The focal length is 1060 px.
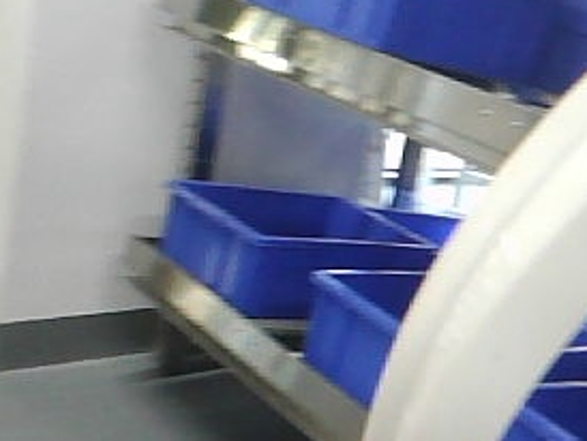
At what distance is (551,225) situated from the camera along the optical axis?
86mm

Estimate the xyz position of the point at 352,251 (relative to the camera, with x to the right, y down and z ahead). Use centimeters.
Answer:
(11.0, 5.9, 200.0)

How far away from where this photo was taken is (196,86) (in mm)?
2179

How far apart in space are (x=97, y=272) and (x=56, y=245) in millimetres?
116

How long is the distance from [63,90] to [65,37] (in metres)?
0.103

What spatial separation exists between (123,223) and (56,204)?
151mm

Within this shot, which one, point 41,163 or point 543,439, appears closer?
point 543,439

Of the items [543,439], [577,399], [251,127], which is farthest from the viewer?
[251,127]

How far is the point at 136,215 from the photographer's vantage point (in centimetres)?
224.5

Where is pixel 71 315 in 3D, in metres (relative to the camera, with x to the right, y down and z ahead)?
(-0.467, 0.202, 2.276)

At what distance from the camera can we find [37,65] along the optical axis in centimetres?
202.8

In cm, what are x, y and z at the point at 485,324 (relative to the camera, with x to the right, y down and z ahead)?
(1.6, 0.9, 8.8)

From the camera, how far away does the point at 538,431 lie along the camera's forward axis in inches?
54.41

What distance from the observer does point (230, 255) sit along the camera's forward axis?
6.302ft

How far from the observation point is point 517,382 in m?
0.087

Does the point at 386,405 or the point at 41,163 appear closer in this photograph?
the point at 386,405

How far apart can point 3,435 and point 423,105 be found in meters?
1.170

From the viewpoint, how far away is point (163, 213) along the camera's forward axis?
227.4cm

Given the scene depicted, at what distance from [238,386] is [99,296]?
38.8 cm

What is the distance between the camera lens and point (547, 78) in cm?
189.5

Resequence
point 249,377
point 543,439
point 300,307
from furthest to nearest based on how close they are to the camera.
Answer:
point 300,307
point 249,377
point 543,439

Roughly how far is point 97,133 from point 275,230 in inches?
15.92

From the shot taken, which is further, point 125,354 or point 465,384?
point 125,354
